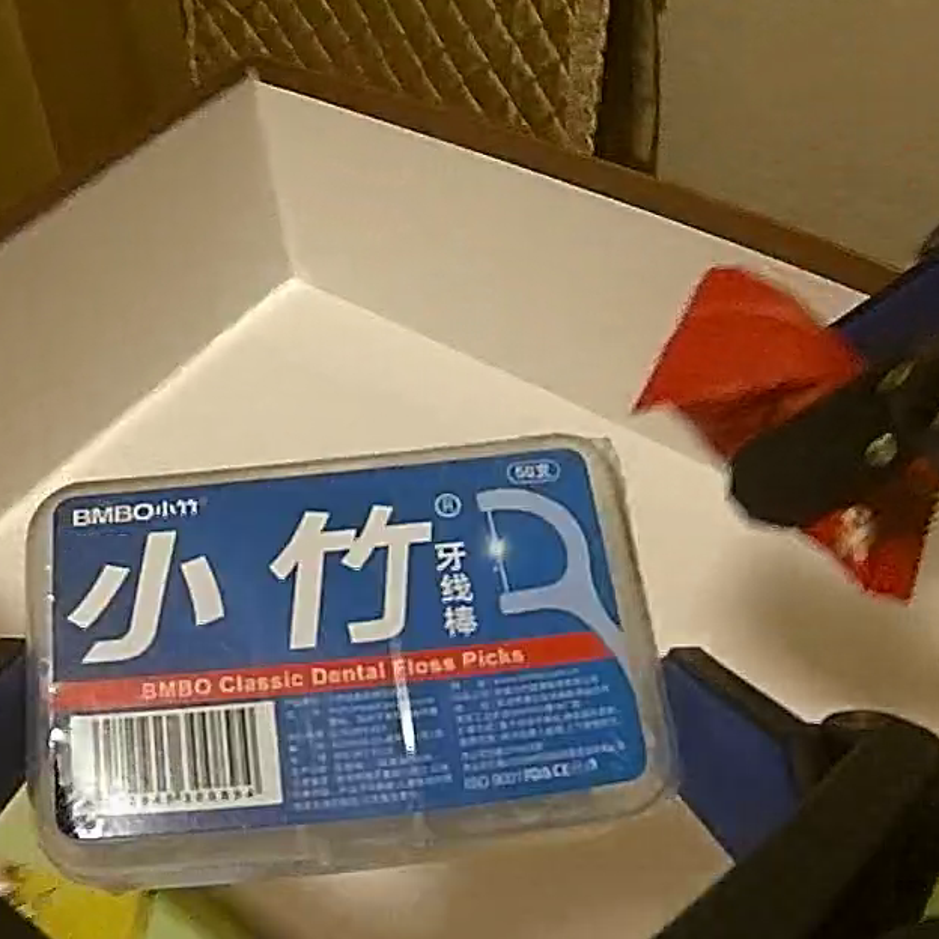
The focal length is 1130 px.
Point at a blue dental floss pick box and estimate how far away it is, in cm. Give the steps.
Position in the image: (370, 661)
Edge pixels: (34, 695), (651, 632)
Apparent size = √((651 - 34)² + (695 - 632)²) = 620 px
True size ≈ 8.0 cm
Depth = focal length × true size / apparent size = 1130 × 8.0 / 620 = 14.6 cm
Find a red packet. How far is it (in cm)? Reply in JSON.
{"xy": [747, 355], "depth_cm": 18.0}
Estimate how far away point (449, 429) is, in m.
0.437
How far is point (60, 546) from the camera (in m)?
0.147
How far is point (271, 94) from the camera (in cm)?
44.0
